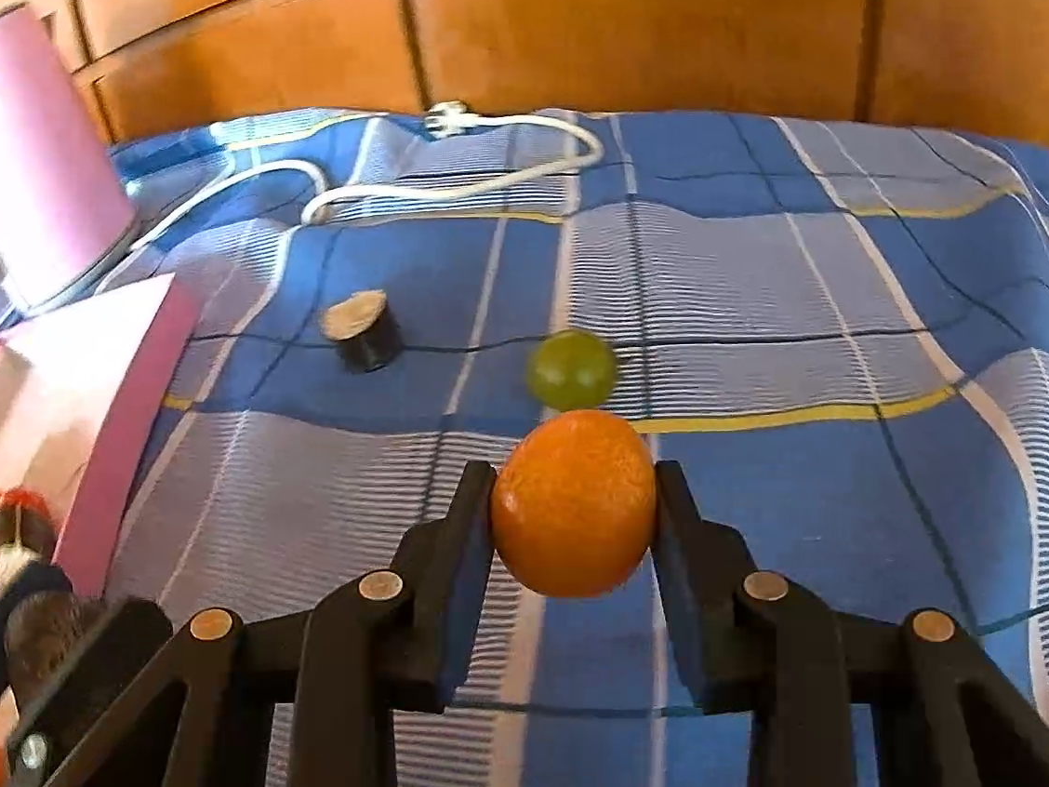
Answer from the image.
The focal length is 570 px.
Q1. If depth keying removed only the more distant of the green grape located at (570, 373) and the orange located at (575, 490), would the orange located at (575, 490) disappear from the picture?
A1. no

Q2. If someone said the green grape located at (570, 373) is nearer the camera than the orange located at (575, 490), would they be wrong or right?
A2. wrong

